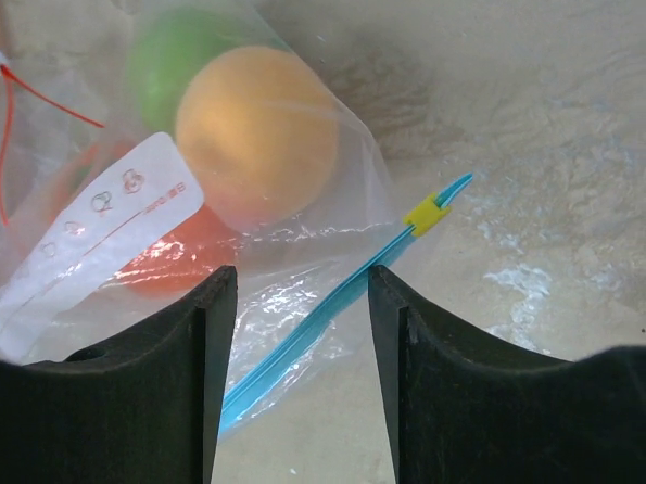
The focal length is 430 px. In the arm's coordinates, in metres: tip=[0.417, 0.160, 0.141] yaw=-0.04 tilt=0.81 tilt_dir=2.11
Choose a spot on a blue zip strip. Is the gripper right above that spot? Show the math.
Blue zip strip: pixel (270, 370)
Spot straight below the gripper: (409, 211)
Offset right in the image ≈ -0.017 m
Offset up in the image ≈ -0.046 m
Image right, in the arm's axes = (cos(yaw), sin(yaw)) = (cos(-0.04), sin(-0.04)) = (0.999, -0.040)
Image up, in the arm's axes = (-sin(yaw), cos(yaw)) = (0.040, 0.999)
Move = offset right × image right + offset up × image up = -0.017 × (0.999, -0.040) + (-0.046) × (0.040, 0.999) = (-0.019, -0.045) m
Goal = tip + move = (0.417, 0.160) + (-0.019, -0.045) = (0.398, 0.115) m
Length of the move = √((-0.019)² + (-0.045)²) = 0.049 m
Lined up (within 0.02 m)? 0.049 ≥ 0.02, so no
